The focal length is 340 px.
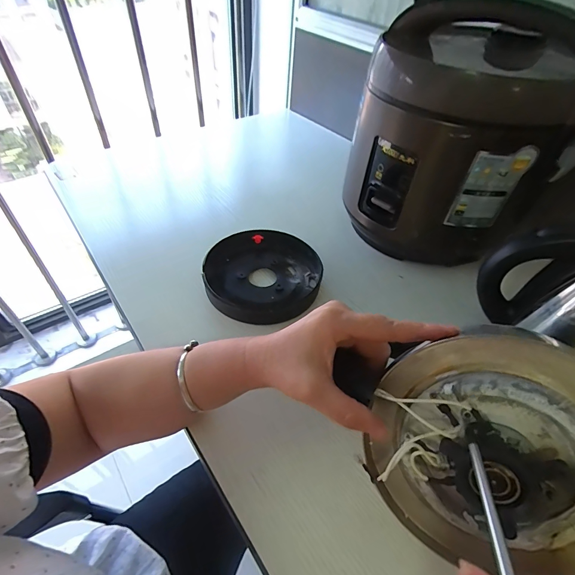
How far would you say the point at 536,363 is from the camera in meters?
0.20

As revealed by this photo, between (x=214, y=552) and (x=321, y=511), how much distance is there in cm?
33.9

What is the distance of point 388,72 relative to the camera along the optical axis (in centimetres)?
42.2

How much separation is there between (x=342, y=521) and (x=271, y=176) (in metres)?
0.93

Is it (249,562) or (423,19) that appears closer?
(423,19)

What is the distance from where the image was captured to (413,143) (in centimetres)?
45.7

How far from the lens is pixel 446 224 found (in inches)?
17.17

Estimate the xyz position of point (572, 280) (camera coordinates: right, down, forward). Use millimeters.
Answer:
(272, -5, 342)

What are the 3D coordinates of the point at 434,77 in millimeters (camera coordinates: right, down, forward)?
(161, -230, 399)

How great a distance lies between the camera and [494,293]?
388 mm

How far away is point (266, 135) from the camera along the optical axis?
38.07 inches

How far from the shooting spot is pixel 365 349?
0.25 metres

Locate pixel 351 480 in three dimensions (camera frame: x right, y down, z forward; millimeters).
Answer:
(56, 170, 296)

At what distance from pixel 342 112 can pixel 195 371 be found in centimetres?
82.5

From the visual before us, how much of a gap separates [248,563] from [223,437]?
12.89 inches

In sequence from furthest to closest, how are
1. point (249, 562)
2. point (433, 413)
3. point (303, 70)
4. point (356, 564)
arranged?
point (303, 70) > point (249, 562) > point (356, 564) > point (433, 413)

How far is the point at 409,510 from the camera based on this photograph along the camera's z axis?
240 mm

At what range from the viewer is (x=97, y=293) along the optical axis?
3.794 feet

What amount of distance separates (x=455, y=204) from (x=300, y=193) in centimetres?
71.1

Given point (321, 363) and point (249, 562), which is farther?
point (249, 562)

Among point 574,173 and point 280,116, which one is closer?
point 574,173

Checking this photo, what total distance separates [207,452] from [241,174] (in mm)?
913

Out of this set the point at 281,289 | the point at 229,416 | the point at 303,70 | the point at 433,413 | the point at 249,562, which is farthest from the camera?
the point at 303,70
